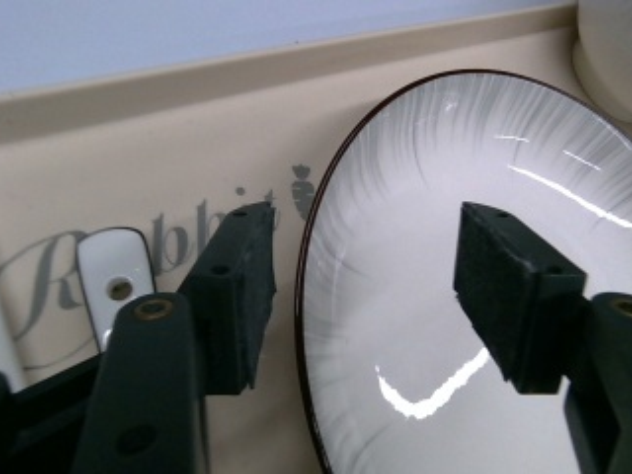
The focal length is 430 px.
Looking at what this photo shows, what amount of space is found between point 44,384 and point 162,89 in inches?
3.76

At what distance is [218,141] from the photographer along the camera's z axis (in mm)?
143

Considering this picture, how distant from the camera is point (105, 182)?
0.127 meters

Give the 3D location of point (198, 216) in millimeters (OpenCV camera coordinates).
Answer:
(-36, -6, 134)

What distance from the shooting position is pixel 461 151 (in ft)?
0.573

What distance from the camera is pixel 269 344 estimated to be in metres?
0.129

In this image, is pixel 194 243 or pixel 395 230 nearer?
pixel 194 243

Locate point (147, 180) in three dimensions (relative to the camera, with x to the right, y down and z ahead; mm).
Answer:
(-51, -17, 131)

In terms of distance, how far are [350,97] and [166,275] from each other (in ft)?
0.314

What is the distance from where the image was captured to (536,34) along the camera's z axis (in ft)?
0.727

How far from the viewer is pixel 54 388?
0.068 metres

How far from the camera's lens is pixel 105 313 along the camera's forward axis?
11.1cm

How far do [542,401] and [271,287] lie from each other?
0.120 metres

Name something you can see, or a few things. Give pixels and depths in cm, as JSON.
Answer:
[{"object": "white ceramic spoon handle", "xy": [109, 283], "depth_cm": 11.5}]

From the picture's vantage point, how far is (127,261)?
0.390 feet

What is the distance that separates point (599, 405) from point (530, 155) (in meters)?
0.134

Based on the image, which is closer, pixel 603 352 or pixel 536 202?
pixel 603 352
